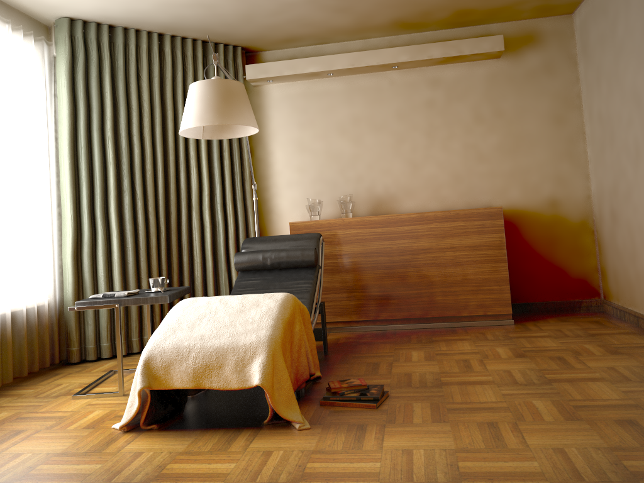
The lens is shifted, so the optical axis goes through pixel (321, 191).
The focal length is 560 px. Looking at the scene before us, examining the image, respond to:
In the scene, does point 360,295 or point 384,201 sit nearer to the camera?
point 360,295

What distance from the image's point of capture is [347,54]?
15.5 ft

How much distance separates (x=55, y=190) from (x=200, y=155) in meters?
1.15

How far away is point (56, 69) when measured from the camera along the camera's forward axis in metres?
4.02

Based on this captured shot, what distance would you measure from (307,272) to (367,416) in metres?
1.42

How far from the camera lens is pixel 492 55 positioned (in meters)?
4.63

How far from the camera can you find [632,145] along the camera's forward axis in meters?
3.69

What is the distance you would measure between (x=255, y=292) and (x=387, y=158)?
1.85m

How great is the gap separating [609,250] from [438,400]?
8.11 ft

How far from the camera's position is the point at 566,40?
4.67 metres

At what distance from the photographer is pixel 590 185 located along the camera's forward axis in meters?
4.58

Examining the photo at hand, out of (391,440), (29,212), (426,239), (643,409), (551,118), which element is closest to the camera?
(391,440)

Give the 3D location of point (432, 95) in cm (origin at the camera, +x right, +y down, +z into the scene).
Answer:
(96, -83, 482)

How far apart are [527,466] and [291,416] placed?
0.95m

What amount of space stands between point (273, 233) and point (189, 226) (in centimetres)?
77

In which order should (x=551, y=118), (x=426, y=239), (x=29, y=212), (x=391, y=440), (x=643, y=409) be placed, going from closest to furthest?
1. (x=391, y=440)
2. (x=643, y=409)
3. (x=29, y=212)
4. (x=426, y=239)
5. (x=551, y=118)

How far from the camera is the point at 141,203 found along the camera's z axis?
13.8 feet

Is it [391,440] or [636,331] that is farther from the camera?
[636,331]

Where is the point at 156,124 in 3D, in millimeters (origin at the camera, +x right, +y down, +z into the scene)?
(-1299, -525, 4371)

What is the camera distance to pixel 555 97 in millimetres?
4660

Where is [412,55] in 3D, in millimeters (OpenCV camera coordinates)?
(753, -1133, 4632)

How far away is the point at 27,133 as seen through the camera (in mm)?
3672
